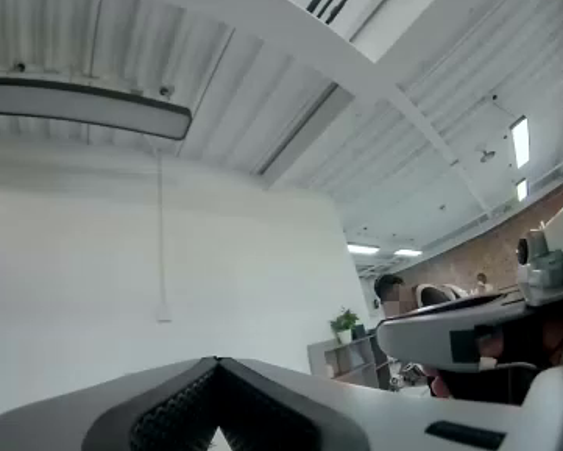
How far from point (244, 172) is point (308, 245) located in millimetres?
926

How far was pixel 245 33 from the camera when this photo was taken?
3.719 ft

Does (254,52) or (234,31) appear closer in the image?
(234,31)

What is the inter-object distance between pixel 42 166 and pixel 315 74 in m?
1.952

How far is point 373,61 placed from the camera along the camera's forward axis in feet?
4.486

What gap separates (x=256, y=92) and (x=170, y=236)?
1.143 meters

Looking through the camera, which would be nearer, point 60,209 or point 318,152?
point 60,209

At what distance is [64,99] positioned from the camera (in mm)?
738

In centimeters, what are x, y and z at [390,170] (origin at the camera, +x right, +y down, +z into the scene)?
(127.6, -62.9, 272.7)

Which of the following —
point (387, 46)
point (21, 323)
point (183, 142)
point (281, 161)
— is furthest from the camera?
point (281, 161)

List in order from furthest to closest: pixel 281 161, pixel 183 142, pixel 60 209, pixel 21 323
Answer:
pixel 281 161, pixel 183 142, pixel 60 209, pixel 21 323

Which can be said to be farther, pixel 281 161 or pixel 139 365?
pixel 281 161

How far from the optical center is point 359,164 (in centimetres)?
250.8

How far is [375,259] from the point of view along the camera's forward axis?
511.8cm

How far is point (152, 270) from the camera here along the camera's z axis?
1.227 metres

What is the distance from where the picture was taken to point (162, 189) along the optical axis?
155.2 centimetres

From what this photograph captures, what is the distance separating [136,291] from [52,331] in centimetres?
50.3

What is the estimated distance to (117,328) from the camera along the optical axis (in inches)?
37.48

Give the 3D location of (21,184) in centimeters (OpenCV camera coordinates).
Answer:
(-155.8, -29.1, 88.2)

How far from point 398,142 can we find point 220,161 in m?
1.765

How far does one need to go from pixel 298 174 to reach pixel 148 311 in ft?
6.065

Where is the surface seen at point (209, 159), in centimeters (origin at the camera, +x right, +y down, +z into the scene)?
(-60.7, -58.4, 195.6)

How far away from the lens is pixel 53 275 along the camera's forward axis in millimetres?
842
